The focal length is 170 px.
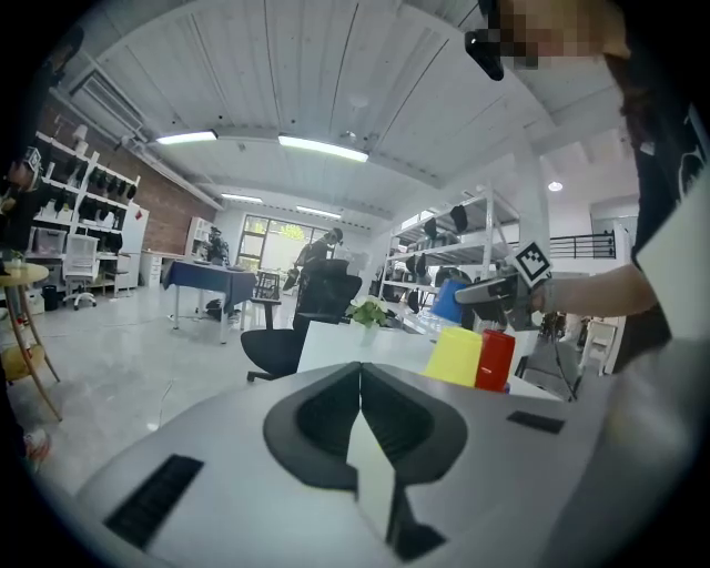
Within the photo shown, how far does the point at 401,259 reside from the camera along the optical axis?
2479 mm

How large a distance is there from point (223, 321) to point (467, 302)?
204.8 centimetres

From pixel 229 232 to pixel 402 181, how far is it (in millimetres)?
5247

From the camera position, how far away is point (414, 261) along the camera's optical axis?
80.51 inches

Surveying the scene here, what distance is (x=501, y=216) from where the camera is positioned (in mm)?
1341

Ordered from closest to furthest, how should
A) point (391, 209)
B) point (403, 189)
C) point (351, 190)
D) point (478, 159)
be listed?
point (478, 159) → point (403, 189) → point (351, 190) → point (391, 209)

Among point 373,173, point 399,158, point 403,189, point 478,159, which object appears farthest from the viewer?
point 403,189

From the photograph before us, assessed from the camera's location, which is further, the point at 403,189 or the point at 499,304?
the point at 403,189

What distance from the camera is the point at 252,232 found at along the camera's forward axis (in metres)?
4.616

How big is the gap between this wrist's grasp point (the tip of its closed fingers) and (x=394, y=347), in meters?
0.446

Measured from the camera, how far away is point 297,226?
4.849 m

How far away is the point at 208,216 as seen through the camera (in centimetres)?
403.5

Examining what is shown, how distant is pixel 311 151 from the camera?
2.338m

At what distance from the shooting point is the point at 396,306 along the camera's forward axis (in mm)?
2485

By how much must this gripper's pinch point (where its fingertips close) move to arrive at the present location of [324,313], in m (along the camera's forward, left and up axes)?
(1.126, 0.259, -0.177)

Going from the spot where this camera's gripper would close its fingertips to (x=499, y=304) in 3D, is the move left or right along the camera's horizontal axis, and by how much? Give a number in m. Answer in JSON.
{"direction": "right", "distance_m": 0.256}

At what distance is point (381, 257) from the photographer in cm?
538.9

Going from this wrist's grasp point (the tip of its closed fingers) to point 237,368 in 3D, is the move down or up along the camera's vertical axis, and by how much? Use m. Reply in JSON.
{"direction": "down", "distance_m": 0.711}

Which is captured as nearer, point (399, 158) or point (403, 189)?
point (399, 158)

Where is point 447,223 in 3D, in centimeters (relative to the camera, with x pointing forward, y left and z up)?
(186.2, -110.3, 73.2)

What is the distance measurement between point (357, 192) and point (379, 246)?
6.956 feet

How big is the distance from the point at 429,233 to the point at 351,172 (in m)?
2.061

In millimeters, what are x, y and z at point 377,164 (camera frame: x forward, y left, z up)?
(2217, -298, 1785)

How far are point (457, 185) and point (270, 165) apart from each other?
3.510 meters

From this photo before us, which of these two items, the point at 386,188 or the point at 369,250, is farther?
the point at 369,250

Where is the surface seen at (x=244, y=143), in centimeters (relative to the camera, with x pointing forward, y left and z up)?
(206.6, 195.7, 241.3)

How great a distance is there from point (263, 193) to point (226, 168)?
124.9 cm
